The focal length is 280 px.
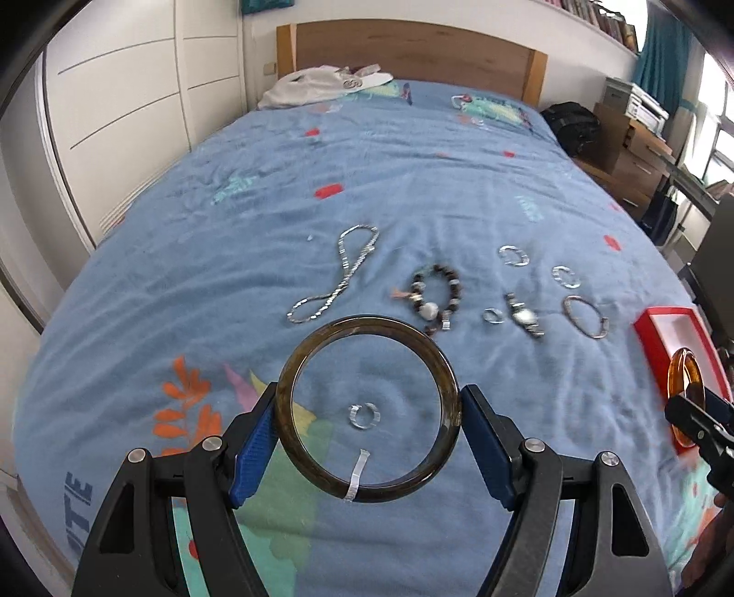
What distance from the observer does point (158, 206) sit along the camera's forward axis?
0.42 meters

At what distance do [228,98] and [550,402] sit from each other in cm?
191.0

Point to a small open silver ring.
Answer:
(364,415)

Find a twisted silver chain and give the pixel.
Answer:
(346, 281)

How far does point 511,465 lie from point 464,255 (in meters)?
0.29

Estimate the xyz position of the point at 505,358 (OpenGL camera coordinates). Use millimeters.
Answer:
(124, -43, -241)

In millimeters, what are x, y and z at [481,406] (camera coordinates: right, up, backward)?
(40, -34, -95)

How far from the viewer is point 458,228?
0.36m

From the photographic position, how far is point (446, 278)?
29.7cm

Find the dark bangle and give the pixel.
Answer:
(312, 468)

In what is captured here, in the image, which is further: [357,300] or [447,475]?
[357,300]

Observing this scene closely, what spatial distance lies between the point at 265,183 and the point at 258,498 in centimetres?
46.8

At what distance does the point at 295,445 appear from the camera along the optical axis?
0.09m

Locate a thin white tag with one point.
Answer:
[357, 473]

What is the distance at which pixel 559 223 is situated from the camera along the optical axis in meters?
0.41

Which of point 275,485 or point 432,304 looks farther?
point 432,304

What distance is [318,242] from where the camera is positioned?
0.33 m

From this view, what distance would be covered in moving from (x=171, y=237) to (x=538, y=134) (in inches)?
54.30

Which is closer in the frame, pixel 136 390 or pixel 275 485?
pixel 275 485

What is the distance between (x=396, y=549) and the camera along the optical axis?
5.71 inches

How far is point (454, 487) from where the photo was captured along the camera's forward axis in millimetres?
175

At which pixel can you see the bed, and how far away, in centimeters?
(183, 284), 27.9 centimeters
